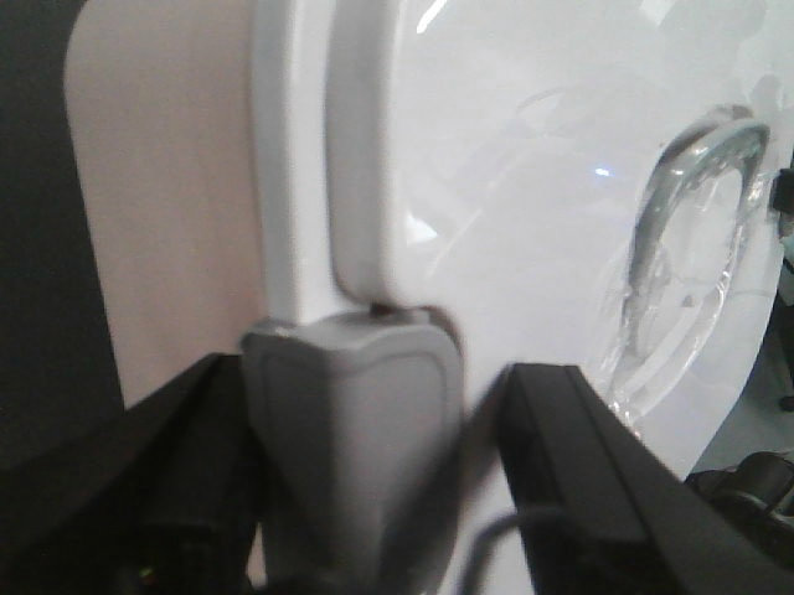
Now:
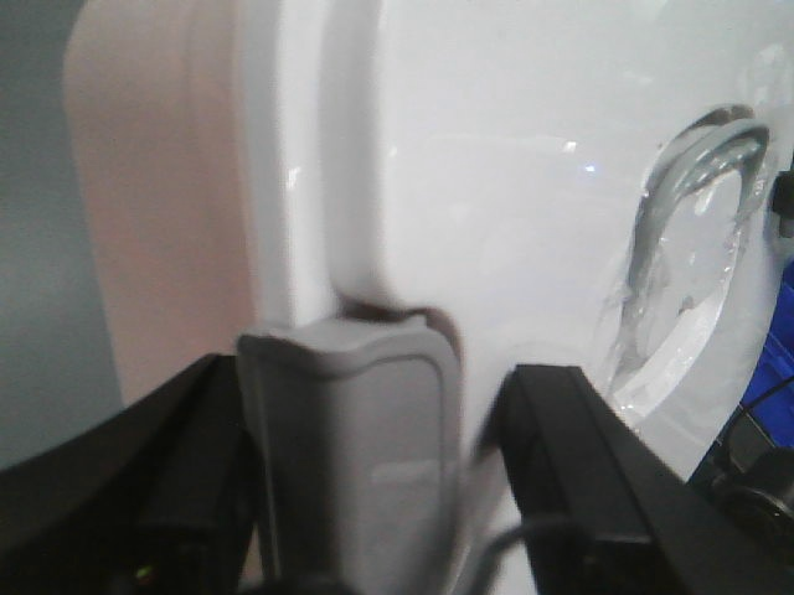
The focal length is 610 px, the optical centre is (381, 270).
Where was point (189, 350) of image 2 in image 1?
[197, 348]
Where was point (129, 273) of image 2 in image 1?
[136, 266]
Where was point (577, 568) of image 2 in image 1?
on the gripper
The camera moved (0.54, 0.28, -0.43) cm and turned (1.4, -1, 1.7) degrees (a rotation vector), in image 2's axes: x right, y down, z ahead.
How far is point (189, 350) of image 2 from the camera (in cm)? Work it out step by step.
In image 1: (197, 348)
Lens distortion: small
With the camera's turn undone = (197, 348) rotated by (-1.4, 1, -1.7) degrees = (211, 368)
Parallax in x = 211 - 189 = 22 px
Pixels from centre = 211 - 381 = -170 px
Depth = (focal length × move right - pixels from centre × move ahead) / parallax = (610 × 0.54 - (-170) × (-0.43)) / 22 = (329.4 - 73.1) / 22 = 256.3 / 22 = 11.7 cm
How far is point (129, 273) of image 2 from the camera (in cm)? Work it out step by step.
In image 1: (136, 266)
Lens distortion: small
With the camera's turn undone = (136, 266) rotated by (-1.4, 1, -1.7) degrees = (148, 288)
Parallax in x = 148 - 129 = 19 px
Pixels from centre = 148 - 381 = -233 px
Depth = (focal length × move right - pixels from centre × move ahead) / parallax = (610 × 0.54 - (-233) × (-0.43)) / 19 = (329.4 - 100.19) / 19 = 229.21 / 19 = 12.1 cm
